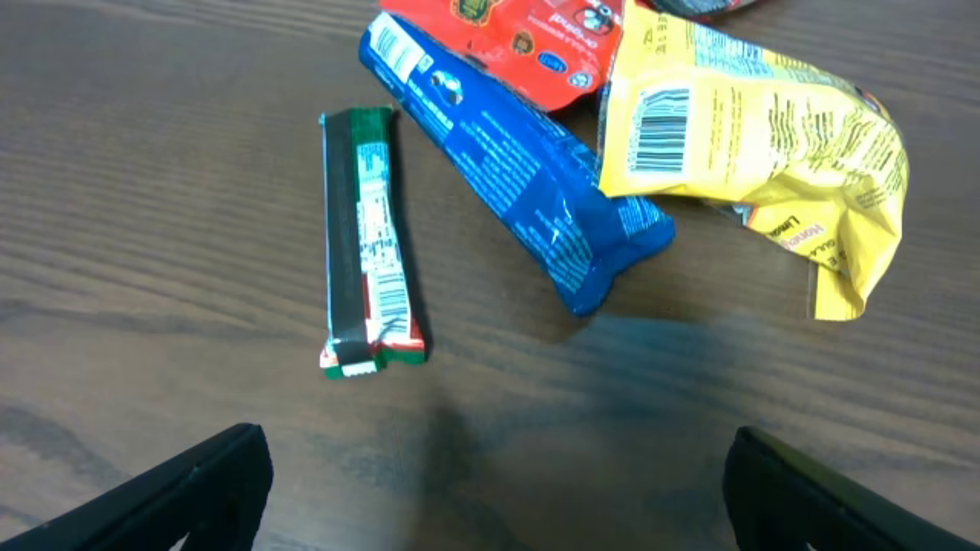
Operator: Looking at the image, how far left or right of the fingertips is the puffed yellow packet at pixel x=740, y=129?
Robot: Looks like 3.5 inches to the right.
Operator: Distance the end effector must still advance to draw level with the puffed yellow packet at pixel x=740, y=129?
Robot: I'd say 4.5 inches.
Operator: I want to know how far the blue packet at pixel x=587, y=231 is from the camera.
Robot: Its depth is about 7.3 inches.
Operator: What vertical offset, in the gripper frame, lies between the puffed yellow packet at pixel x=740, y=129 and the gripper's approach axis?
Robot: Approximately 1.6 inches up.
Operator: pointing at the blue packet at pixel x=587, y=231: required horizontal and vertical move
Robot: Shift it 1.4 inches to the right and 0.2 inches up.
